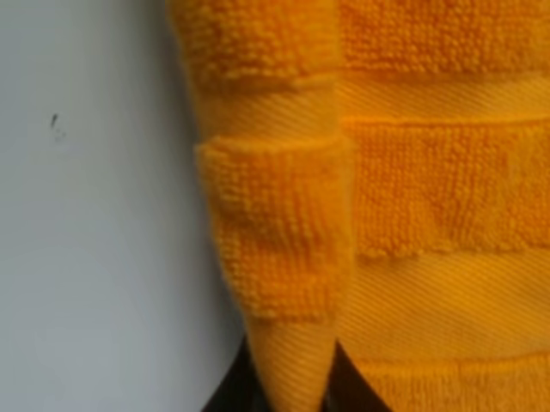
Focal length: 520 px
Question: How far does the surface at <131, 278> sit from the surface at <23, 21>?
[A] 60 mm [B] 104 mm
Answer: [A]

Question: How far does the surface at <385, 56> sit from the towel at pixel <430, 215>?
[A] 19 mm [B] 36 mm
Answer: [B]

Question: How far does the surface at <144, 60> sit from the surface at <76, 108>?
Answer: 18 mm

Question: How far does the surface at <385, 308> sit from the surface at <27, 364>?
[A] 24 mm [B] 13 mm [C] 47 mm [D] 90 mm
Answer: [D]

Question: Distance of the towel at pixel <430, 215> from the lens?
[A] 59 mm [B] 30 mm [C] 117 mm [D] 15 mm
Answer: [C]

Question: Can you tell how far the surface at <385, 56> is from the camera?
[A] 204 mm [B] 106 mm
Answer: [B]

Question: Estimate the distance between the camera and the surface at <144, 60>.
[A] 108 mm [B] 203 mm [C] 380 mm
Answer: [A]

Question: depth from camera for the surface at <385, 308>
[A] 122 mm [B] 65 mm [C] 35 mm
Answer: [A]

